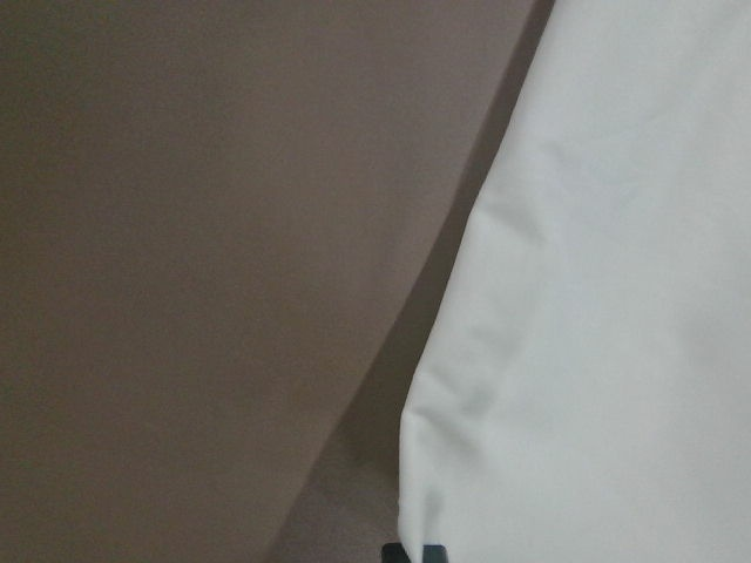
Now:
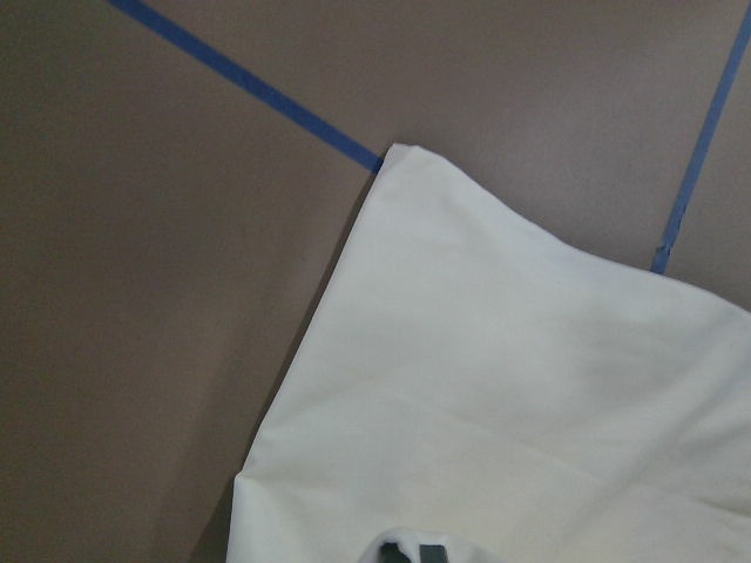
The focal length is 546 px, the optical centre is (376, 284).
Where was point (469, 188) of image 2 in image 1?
out of view
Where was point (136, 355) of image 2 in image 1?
out of view
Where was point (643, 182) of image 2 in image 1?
out of view
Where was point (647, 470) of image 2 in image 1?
out of view
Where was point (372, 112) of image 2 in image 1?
out of view
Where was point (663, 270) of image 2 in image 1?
out of view
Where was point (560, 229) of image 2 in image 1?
out of view
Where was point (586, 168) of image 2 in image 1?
out of view
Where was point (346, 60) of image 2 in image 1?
out of view
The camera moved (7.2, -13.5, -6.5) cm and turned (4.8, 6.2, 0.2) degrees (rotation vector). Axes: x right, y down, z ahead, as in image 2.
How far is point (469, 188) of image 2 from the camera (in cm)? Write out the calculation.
In image 1: out of view, so can't triangulate
Estimated depth ≈ 31.4 cm
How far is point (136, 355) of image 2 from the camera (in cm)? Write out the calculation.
In image 1: out of view, so can't triangulate
Estimated depth ≈ 26.3 cm
